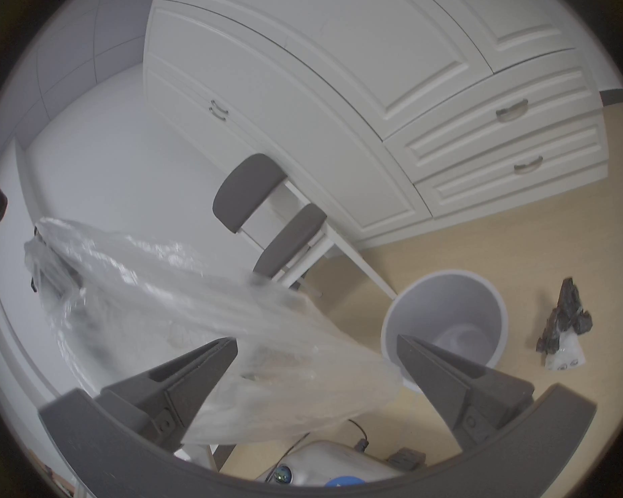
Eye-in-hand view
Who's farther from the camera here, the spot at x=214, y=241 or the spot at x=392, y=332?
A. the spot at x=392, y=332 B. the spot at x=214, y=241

B

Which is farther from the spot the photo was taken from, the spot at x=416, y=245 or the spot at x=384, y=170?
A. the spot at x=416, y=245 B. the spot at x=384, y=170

A

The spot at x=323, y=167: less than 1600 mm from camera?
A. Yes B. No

A

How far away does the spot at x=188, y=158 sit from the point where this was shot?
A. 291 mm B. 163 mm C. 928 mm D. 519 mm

C

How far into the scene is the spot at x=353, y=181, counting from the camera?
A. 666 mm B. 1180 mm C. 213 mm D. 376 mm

A

